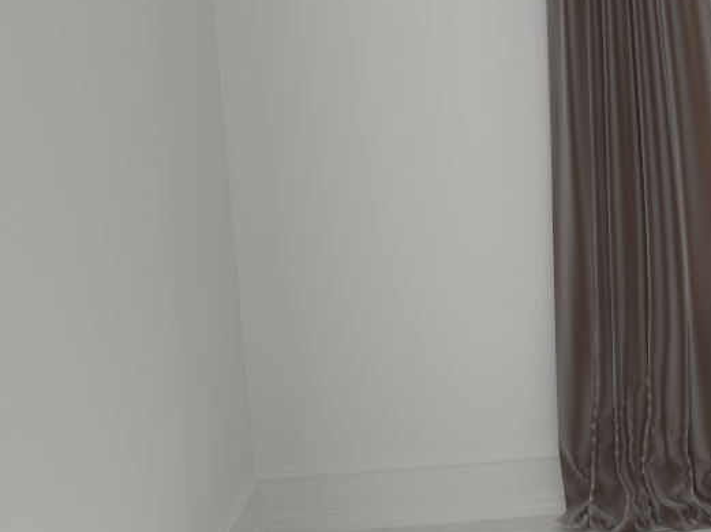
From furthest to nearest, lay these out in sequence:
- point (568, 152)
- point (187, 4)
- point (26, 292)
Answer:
point (568, 152)
point (187, 4)
point (26, 292)

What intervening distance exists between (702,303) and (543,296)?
18.9 inches

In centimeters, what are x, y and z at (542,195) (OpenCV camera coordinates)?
(57, -21, 366)

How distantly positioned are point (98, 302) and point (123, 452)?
0.31 m

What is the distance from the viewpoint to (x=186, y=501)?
9.43ft

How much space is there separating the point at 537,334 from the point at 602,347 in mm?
221

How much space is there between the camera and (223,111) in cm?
370

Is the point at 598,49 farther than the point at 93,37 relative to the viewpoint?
Yes

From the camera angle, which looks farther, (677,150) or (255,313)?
(255,313)

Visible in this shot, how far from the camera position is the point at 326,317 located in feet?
12.3

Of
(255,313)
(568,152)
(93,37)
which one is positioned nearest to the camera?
(93,37)

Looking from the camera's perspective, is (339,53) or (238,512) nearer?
(238,512)

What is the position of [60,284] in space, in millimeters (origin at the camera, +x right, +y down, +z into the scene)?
(-493, 30, 2085)

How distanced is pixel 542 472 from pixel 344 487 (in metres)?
0.61

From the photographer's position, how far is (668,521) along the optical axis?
11.3 ft

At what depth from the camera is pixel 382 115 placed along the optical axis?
3670 mm

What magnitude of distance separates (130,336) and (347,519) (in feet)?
4.92

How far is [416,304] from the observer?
3.72 metres

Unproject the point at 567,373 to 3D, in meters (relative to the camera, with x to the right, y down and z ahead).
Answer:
(0.64, 0.32, 3.62)

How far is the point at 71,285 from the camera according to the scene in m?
2.14

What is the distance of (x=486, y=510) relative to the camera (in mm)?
3741

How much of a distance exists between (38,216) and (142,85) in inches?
31.8

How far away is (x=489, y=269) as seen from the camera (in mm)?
3690
